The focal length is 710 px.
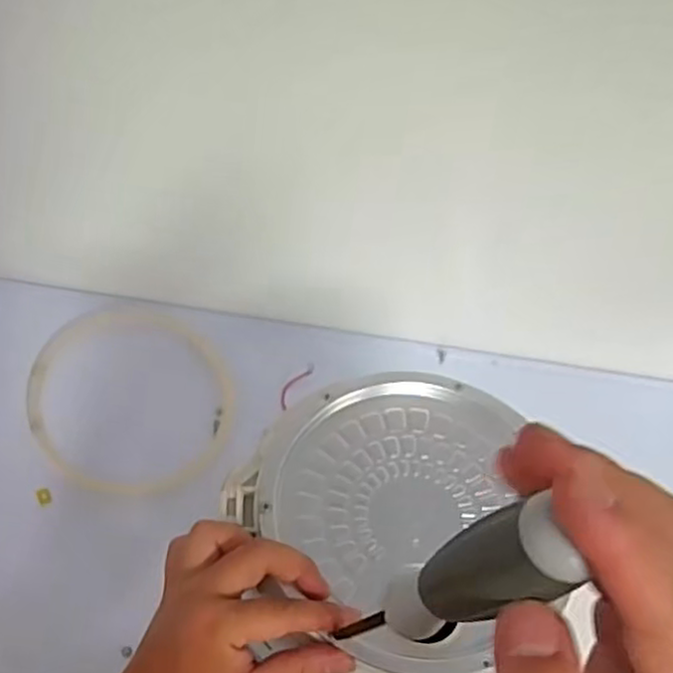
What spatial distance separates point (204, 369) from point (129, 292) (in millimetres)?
128

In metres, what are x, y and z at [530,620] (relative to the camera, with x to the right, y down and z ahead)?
(0.056, 0.086, 0.216)

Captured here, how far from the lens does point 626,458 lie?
806mm

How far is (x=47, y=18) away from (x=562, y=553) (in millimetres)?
604

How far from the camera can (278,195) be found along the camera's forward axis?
746 mm

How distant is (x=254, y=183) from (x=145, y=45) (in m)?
0.153

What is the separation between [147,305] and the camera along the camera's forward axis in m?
0.715

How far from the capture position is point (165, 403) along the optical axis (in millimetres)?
641

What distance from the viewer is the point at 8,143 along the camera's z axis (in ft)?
2.072

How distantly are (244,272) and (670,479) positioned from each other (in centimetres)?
47.3

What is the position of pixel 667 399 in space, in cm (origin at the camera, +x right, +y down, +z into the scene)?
(31.3, 7.5, 79.9)

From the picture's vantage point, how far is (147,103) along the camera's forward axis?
69.7 centimetres

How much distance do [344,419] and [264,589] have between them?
0.122 meters

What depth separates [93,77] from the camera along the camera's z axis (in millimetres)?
660

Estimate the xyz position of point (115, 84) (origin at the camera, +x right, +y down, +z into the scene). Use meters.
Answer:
(-0.205, -0.219, 0.675)

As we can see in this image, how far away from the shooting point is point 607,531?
0.631 feet

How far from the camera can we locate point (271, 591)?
39.2 centimetres
